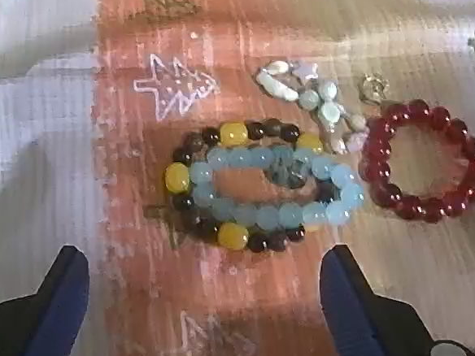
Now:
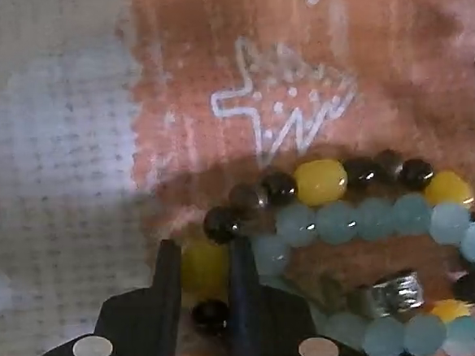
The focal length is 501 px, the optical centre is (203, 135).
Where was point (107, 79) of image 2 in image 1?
[83, 69]
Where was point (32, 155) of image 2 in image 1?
[42, 105]
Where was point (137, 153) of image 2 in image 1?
[93, 106]
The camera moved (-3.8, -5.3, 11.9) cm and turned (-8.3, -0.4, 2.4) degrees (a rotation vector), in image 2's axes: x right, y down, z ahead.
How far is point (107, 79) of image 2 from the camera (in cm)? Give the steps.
Same point in image 1: (83, 69)
Lens distortion: small
With the camera's turn undone = (83, 69) rotated by (8.3, 0.4, -2.4) degrees = (79, -1)
Shift in y = -1 - 79 = -80 px
Pixels from centre = -1 - 135 = -136 px
Depth = (focal length * move down - pixels from centre * move ahead) / shift = (501 * (-5.3) - (-136) * 11.9) / (-80) = (-2655.3 - (-1618.4)) / (-80) = -1036.9 / (-80) = 13.0 cm
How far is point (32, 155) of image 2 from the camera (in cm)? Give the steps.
Same point in image 1: (42, 105)
Lens distortion: too large to triangulate
Depth by eye ≈ 12.5 cm
